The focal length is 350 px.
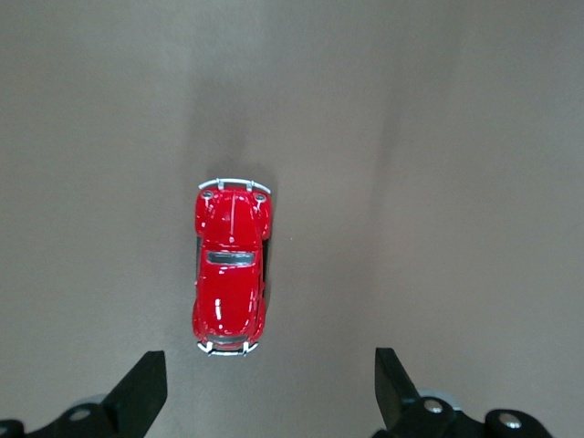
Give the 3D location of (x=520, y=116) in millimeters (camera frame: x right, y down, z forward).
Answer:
(155, -73, 241)

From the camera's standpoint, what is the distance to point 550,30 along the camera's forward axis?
23.2 centimetres

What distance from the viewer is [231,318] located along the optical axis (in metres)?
0.21

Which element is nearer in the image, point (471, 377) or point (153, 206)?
point (153, 206)

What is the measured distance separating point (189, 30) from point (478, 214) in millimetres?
226

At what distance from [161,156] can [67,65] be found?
0.229 feet

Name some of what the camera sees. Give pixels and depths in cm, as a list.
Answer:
- glossy red beetle toy (230, 276): 20.4 cm

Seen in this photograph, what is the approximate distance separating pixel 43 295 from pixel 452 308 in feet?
0.93

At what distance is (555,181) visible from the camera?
0.837 ft

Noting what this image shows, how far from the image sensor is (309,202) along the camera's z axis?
234 mm

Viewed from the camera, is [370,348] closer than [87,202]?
No

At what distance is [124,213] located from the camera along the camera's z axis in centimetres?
22.0

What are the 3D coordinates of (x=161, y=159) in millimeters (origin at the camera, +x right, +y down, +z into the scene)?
(-81, -39, 216)

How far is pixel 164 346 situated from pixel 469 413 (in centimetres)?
24.8

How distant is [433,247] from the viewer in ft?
0.83

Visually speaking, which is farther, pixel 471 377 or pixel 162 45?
pixel 471 377

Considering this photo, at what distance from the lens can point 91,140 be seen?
209 millimetres

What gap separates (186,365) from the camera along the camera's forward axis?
0.808 ft
